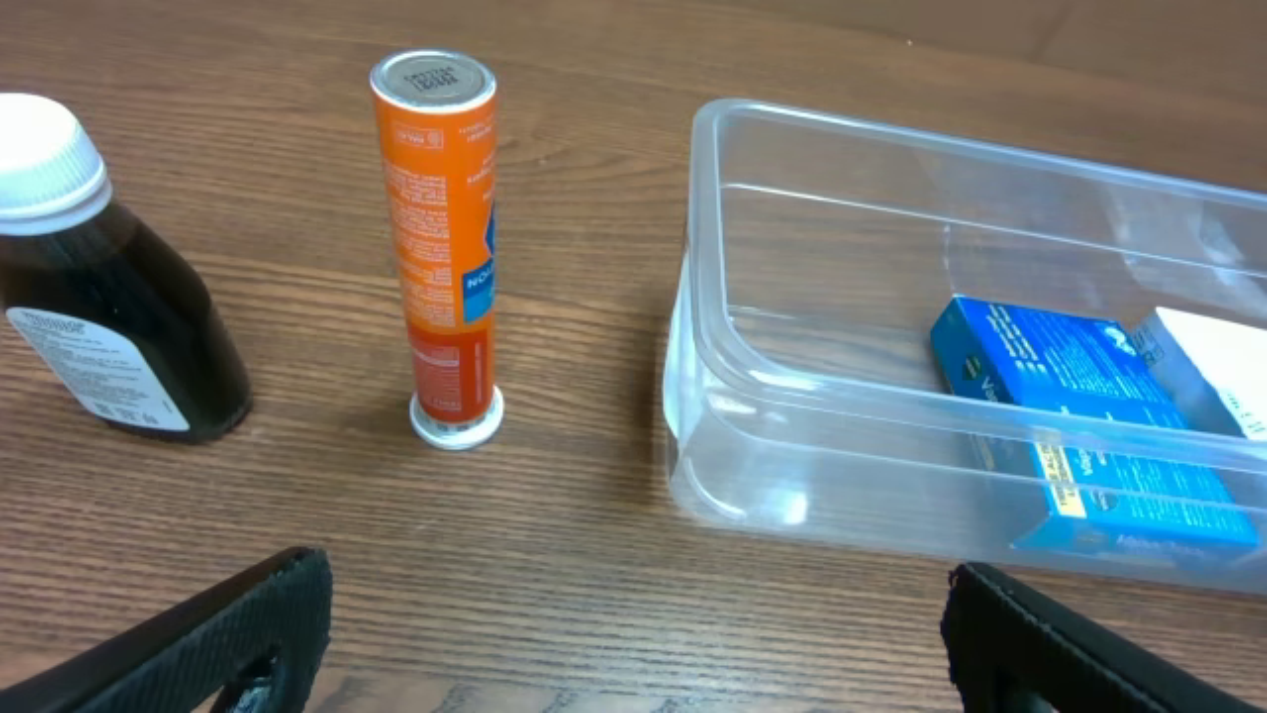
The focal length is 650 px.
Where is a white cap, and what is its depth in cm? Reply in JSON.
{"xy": [54, 181], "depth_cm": 14.9}
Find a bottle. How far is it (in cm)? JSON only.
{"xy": [103, 296], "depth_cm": 16.9}
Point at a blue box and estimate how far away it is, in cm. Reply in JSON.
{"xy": [1026, 357], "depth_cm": 26.4}
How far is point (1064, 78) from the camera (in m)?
0.56
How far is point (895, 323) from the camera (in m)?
0.31
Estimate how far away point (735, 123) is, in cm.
22.6
